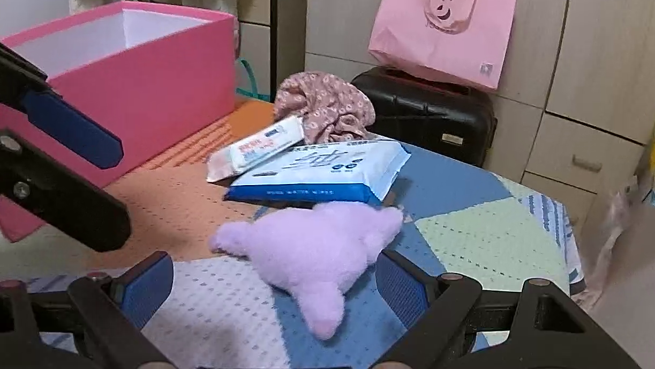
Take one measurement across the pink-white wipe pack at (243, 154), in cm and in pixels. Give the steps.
True span ≈ 9.2 cm
Endpoints: (207, 172), (303, 127)
Span in pixels = sqrt((303 - 207)^2 + (172 - 127)^2) = 106 px
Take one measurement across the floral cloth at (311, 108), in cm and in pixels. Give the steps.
True span ≈ 9.6 cm
Endpoints: (273, 108), (373, 108)
Span in pixels = 373 - 273 = 100 px
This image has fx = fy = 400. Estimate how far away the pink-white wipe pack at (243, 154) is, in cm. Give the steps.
Depth = focal length * true span / span in pixels = 400 * 9.2 / 106 = 34.7 cm
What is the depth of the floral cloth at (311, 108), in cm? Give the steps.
Depth = focal length * true span / span in pixels = 400 * 9.6 / 100 = 38.4 cm
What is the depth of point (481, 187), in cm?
33.5
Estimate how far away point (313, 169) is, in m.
0.282
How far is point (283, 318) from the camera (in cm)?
22.2
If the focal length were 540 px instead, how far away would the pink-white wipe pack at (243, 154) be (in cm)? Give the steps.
Depth = focal length * true span / span in pixels = 540 * 9.2 / 106 = 46.9 cm
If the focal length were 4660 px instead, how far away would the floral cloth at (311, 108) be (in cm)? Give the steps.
Depth = focal length * true span / span in pixels = 4660 * 9.6 / 100 = 447.4 cm
